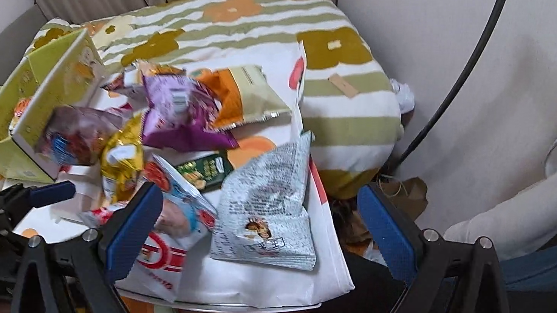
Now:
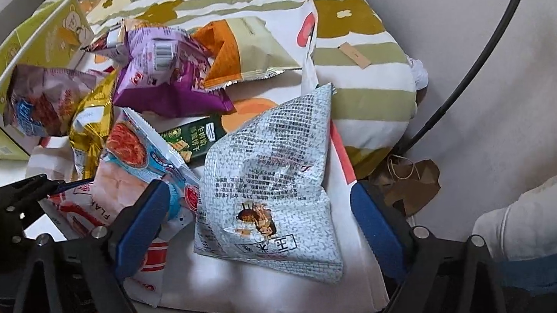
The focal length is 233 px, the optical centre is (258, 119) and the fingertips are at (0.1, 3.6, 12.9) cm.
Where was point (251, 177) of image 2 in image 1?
[254, 200]
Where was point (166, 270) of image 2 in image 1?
[185, 271]
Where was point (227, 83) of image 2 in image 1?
[232, 125]
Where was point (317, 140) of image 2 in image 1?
[299, 174]
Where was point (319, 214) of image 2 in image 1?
[300, 224]
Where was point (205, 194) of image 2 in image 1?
[222, 212]
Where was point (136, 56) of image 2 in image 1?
[157, 104]
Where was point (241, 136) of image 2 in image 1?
[246, 172]
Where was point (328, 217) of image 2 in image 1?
[307, 226]
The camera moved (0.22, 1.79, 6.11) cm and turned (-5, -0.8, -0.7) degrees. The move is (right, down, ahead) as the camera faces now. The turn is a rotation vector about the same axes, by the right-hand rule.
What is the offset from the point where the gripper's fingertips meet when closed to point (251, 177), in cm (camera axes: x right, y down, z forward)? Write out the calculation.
Match in image 1: (254, 200)
Lens distortion: small
Corrected for the turn = (254, 200) rotated by (5, 0.8, 0.7) degrees = (256, 178)
Parallax in x = 256 - 251 = 5 px, too small to triangulate
Depth by eye ≈ 12.0 cm
Right of the camera = (x - centre x) × depth / focal length = (251 - 258) × 12.0 / 233 = -0.4 cm
Down from the camera = (y - centre y) × depth / focal length = (177 - 119) × 12.0 / 233 = 3.0 cm
Offset = (right, down, depth) - fingertips = (-0.4, 3.0, 12.0) - (0.1, 3.6, 12.9) = (-0.5, -0.6, -0.9) cm
Would closing now pinch that exact spot? yes
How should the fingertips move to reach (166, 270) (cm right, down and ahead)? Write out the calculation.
Match in image 1: (185, 271)
Lens distortion: too large to triangulate
Depth by eye ≈ 14.7 cm
Right of the camera ≈ -7.4 cm
Down from the camera ≈ 12.1 cm
Offset = (right, down, depth) - fingertips = (-7.4, 12.1, 14.7) - (0.1, 3.6, 12.9) = (-7.5, 8.5, 1.8) cm
Would closing now pinch that exact spot? no
